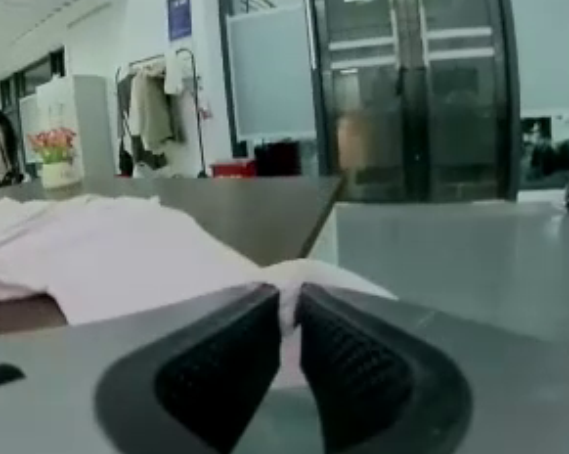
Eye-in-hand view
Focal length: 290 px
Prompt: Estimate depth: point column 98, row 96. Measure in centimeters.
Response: That's 285.5 centimeters.

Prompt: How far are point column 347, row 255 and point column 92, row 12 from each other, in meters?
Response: Just about 3.911 meters.

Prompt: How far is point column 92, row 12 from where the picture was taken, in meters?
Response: 2.577 meters or so.

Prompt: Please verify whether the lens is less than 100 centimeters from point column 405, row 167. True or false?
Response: False.

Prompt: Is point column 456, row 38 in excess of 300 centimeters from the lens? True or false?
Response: False.

